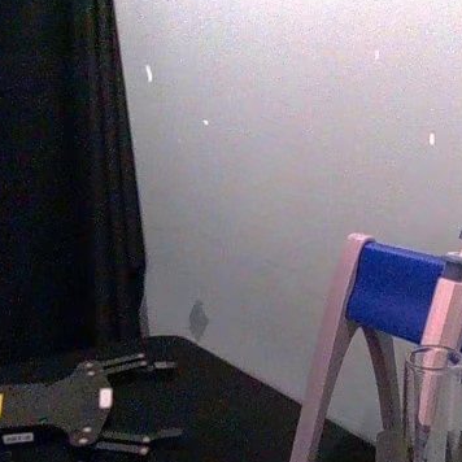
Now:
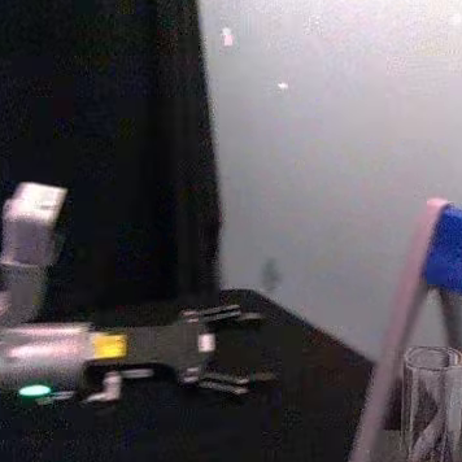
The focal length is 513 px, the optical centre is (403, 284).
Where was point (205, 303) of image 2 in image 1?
[107, 353]
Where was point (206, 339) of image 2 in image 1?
[105, 394]
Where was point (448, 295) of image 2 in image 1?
[373, 334]
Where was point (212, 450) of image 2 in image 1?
out of view
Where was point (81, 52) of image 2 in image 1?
out of view
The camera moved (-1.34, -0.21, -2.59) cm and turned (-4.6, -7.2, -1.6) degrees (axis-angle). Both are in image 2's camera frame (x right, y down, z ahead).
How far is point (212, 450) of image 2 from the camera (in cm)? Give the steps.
Match in image 1: out of view, so can't triangulate
Estimated depth ~ 53.2 cm
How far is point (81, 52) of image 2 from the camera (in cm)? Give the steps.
Match in image 1: out of view, so can't triangulate
Estimated depth ~ 85.0 cm
